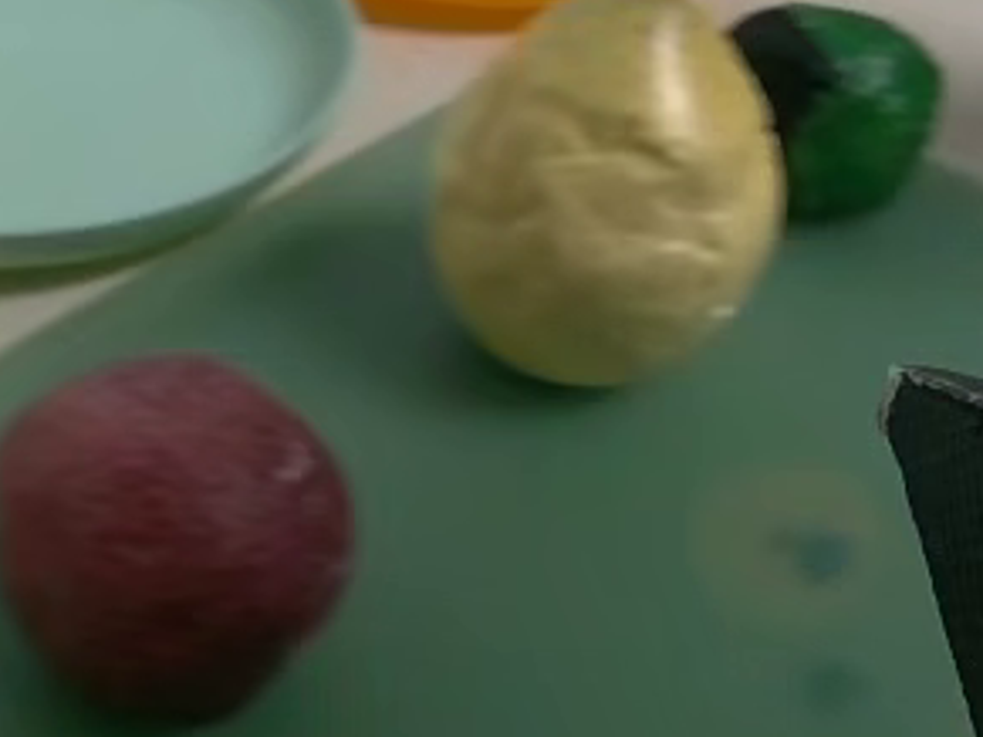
The pear at (606, 218) is roughly 0.074 meters across.
In this image, the depth of the pear at (606, 218) is roughly 0.246 meters.
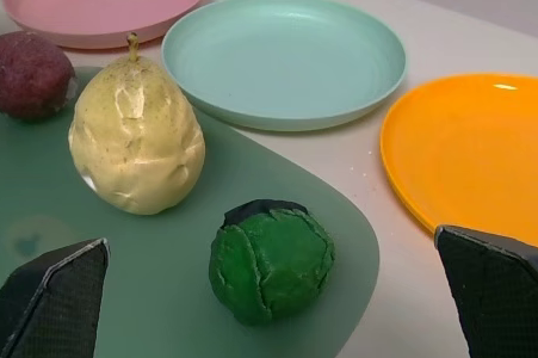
In this image, the depth of the pear at (136, 141) is roughly 0.228 meters.
